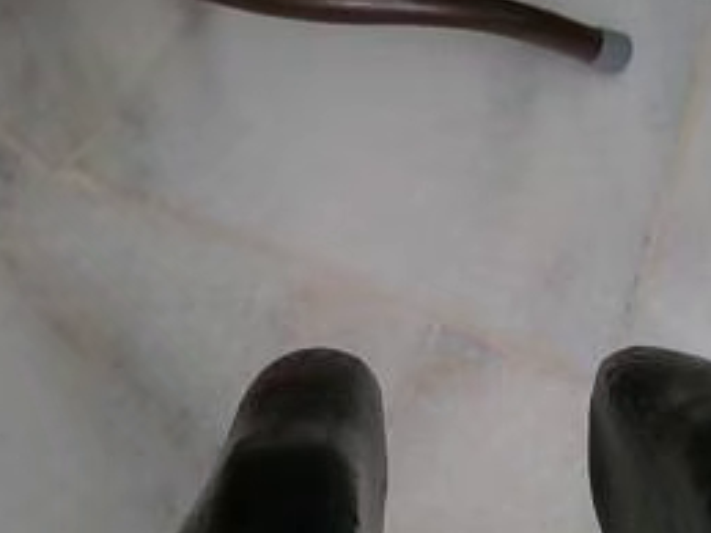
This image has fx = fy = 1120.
(1) Distance of the surface at (x=308, y=361) from the lens?
Solution: Around 0.099 metres
(2) I'm trying to figure out if the surface at (x=20, y=410) or the surface at (x=706, y=369) is closer to the camera. Which?
Solution: The surface at (x=706, y=369)
(3) Any idea how far the surface at (x=635, y=372) is from the surface at (x=308, y=361)?
Solution: Around 0.028 metres
(4) Does the surface at (x=635, y=372) appear deeper in the image than the surface at (x=448, y=342)?
Solution: No
(5) Distance between the surface at (x=706, y=369) and the surface at (x=91, y=347) please
Solution: Around 0.657 metres
(6) Estimate depth: the surface at (x=91, y=347).
Solution: Around 0.712 metres
(7) Any idea how far the surface at (x=20, y=410) is from the surface at (x=448, y=342)?
Solution: Around 0.276 metres
(8) distance camera the surface at (x=163, y=157)
Solution: Around 0.738 metres
